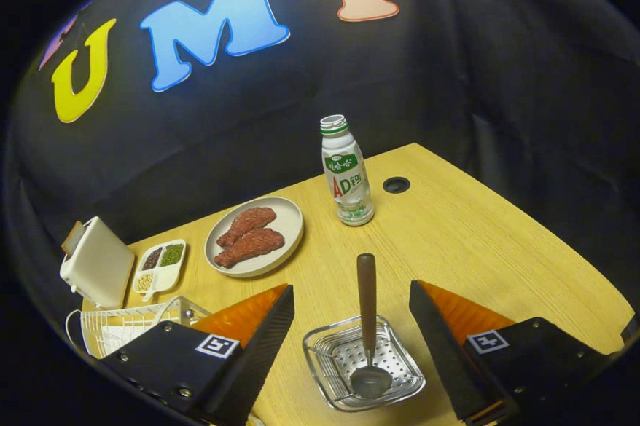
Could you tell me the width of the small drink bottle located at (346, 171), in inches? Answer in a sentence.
The width across the small drink bottle located at (346, 171) works out to 2.2 in.
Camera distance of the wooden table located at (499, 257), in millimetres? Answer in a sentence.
From the viewpoint of this photo, the wooden table located at (499, 257) is 269 mm away.
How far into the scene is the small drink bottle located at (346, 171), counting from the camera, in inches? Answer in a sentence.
The distance between the lens and the small drink bottle located at (346, 171) is 12.4 in.
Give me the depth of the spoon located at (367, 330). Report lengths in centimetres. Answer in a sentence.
The distance from the camera to the spoon located at (367, 330) is 14.4 cm.
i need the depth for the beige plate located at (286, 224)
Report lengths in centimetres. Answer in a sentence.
The distance between the lens and the beige plate located at (286, 224) is 40.6 cm.
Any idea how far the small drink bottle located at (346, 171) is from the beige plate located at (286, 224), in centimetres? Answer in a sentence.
The direct distance between the small drink bottle located at (346, 171) and the beige plate located at (286, 224) works out to 17.2 cm.
